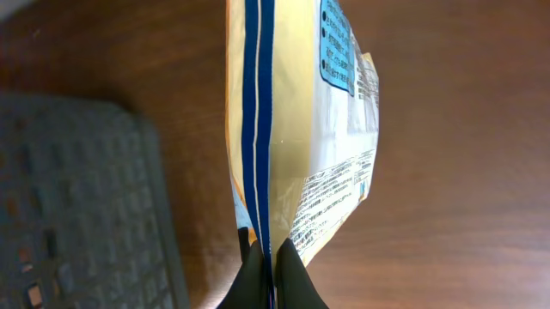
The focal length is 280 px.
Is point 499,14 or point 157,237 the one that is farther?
point 157,237

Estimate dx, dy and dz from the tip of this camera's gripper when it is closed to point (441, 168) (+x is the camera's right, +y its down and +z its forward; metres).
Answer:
(0.162, -0.020, 0.175)

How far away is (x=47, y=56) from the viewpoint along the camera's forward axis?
430mm

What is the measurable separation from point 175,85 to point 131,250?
0.206 metres

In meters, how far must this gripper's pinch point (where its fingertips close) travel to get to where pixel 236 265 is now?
0.310

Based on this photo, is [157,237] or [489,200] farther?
[157,237]

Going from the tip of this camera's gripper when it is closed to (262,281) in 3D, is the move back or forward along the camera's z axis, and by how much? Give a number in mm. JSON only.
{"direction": "back", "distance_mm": 23}

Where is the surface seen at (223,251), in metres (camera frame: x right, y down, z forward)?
(-0.073, 0.131, 0.381)

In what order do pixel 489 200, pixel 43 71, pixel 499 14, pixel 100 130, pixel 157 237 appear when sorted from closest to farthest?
pixel 499 14 → pixel 489 200 → pixel 100 130 → pixel 157 237 → pixel 43 71

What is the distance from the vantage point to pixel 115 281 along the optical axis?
11.45 inches

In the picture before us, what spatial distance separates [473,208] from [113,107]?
413mm

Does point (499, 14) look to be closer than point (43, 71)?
Yes

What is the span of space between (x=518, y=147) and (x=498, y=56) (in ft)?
0.269

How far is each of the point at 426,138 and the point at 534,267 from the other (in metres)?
0.154

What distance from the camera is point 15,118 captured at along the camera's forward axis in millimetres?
232

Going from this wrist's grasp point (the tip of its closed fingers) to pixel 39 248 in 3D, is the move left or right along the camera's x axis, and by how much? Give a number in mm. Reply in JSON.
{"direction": "left", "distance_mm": 193}

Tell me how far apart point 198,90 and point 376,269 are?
299mm

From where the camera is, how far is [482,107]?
0.249 meters

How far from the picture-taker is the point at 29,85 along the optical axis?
458 mm

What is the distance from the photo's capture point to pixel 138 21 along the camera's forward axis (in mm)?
360

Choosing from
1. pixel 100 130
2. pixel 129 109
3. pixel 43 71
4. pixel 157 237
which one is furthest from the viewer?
pixel 43 71

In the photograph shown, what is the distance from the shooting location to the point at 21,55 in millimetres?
451

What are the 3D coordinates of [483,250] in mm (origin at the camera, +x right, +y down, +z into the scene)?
(203, 93, 270)

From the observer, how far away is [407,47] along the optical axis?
0.260 meters

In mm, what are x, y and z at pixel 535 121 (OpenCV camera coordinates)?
(223, -29, 237)

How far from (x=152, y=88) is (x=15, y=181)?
19.3 cm

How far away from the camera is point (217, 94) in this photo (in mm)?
339
